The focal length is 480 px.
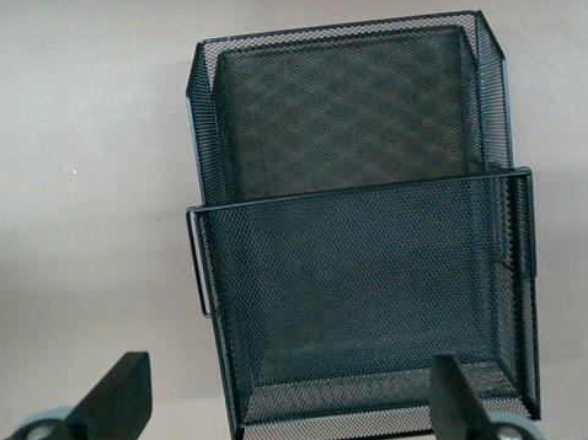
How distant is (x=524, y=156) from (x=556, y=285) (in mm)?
147

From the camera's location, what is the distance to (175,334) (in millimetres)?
541

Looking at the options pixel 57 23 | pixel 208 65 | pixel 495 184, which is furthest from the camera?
pixel 57 23

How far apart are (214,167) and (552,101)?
345 mm

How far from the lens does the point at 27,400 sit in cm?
56.9

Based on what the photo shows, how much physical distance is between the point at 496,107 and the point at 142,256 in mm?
383

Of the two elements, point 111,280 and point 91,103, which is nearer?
point 91,103

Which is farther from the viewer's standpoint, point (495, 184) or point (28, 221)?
point (28, 221)

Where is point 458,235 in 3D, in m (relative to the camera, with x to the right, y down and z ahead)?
(0.168, 0.016, 0.478)

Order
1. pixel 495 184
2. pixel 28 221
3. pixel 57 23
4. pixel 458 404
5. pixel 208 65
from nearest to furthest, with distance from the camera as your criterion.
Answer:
pixel 458 404
pixel 495 184
pixel 208 65
pixel 57 23
pixel 28 221

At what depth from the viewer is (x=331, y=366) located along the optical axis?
51.0cm

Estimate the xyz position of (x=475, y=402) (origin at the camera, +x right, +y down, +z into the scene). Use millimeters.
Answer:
(46, 46, 119)

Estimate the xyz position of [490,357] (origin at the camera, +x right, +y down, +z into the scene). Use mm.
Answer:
(193, 135, 462)

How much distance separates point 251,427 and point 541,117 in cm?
40.7

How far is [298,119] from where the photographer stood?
0.482m

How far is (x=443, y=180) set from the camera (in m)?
0.356

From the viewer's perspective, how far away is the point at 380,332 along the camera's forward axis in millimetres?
502

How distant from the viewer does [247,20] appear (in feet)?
1.539

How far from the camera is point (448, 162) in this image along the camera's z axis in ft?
1.577

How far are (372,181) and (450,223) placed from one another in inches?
3.58

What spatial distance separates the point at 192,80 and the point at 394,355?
341mm

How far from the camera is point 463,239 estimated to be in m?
0.478
